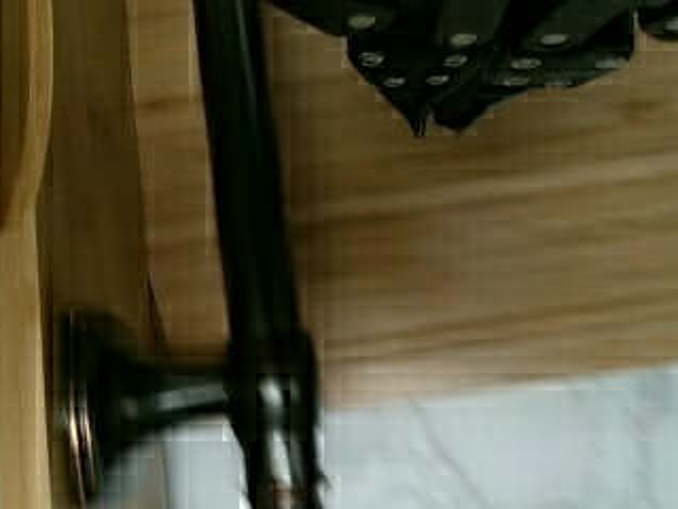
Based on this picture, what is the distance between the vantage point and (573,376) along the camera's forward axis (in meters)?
0.248

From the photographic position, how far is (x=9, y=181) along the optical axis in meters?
0.165

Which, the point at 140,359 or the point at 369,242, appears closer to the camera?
the point at 140,359

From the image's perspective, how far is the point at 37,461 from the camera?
14.9 centimetres

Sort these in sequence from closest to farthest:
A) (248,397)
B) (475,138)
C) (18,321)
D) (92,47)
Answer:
(18,321)
(248,397)
(92,47)
(475,138)

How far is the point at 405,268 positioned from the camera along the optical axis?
255 mm

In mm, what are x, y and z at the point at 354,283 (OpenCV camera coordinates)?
(6, 11, 255)

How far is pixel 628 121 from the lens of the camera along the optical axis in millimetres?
262

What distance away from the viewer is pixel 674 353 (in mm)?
248

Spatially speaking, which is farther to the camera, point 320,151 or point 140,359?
point 320,151

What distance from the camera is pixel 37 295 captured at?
15.8 centimetres

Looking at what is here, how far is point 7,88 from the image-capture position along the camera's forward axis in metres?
0.174

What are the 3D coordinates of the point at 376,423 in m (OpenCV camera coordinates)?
(0.014, 0.065, 0.254)

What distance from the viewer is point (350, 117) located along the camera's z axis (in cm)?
26.6

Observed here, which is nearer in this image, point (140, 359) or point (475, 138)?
point (140, 359)

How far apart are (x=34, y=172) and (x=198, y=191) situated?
9.3cm

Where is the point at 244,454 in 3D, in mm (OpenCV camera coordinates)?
(-26, 56, 182)

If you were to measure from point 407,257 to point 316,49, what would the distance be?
0.311 ft

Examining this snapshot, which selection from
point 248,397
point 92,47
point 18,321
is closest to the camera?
point 18,321

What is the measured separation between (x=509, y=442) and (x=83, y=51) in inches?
8.14

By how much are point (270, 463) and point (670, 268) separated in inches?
6.67

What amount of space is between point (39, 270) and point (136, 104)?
12.5 cm

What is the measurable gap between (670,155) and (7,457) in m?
0.248
